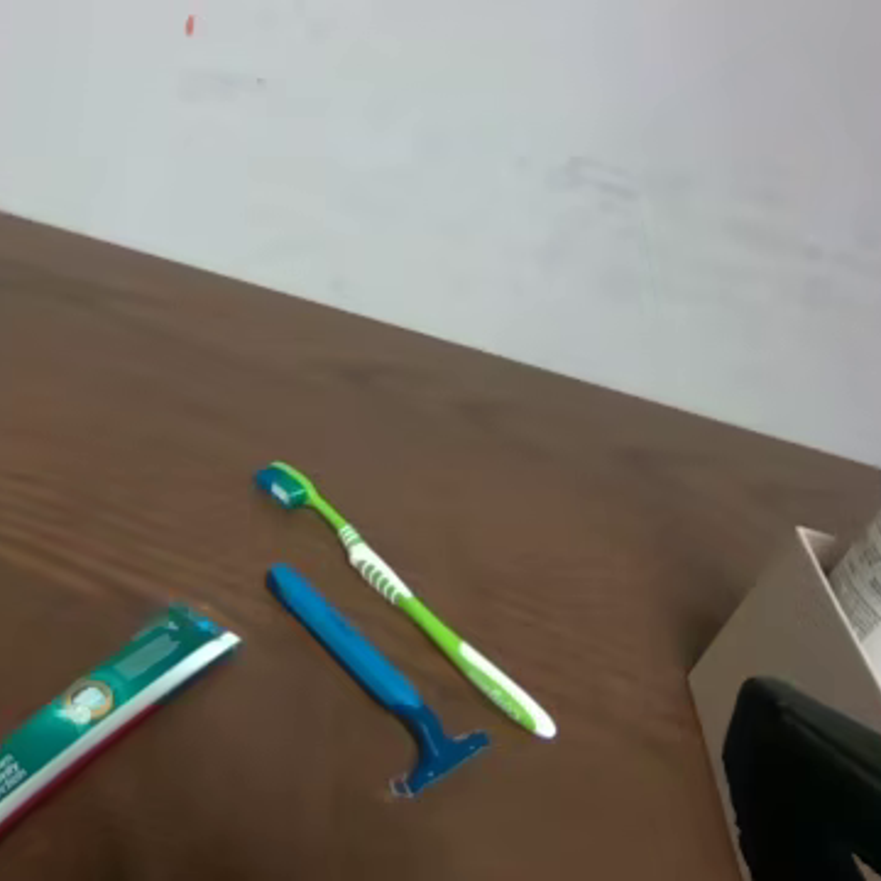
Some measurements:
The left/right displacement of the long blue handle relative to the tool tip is 0.019m to the right.
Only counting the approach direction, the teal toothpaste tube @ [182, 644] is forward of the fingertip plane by 0.161m.
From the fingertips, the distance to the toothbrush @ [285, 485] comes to 0.303m.
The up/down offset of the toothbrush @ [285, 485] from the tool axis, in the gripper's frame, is 0.122m down.
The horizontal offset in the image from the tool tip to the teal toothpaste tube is 0.055m to the left.
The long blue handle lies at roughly 0.300m from the camera.
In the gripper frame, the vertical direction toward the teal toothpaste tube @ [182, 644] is down.
